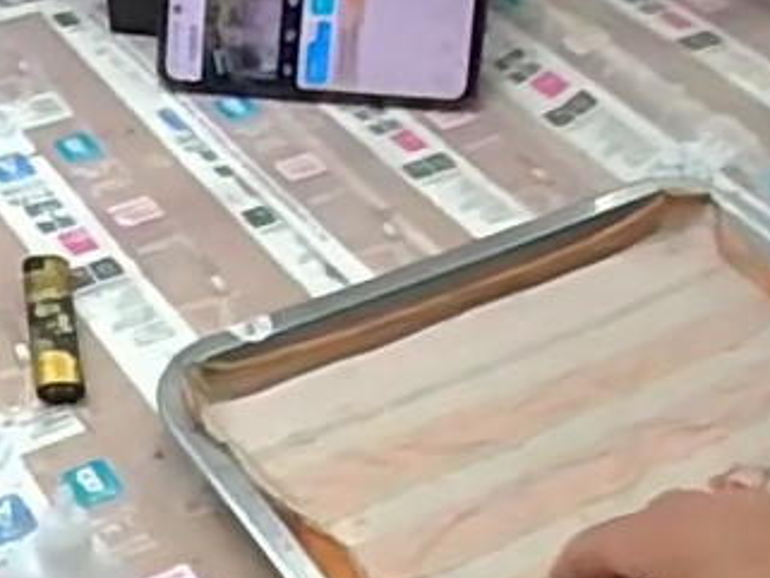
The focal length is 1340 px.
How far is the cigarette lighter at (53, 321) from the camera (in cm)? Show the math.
Edges: (43, 255), (61, 407)
Real size ≈ 6.4 cm
Size in pixels = sqrt((61 - 43)^2 + (407 - 255)^2) = 153 px
Distance = focal length * real size / size in pixels = 1340 * 6.4 / 153 = 56.1 cm
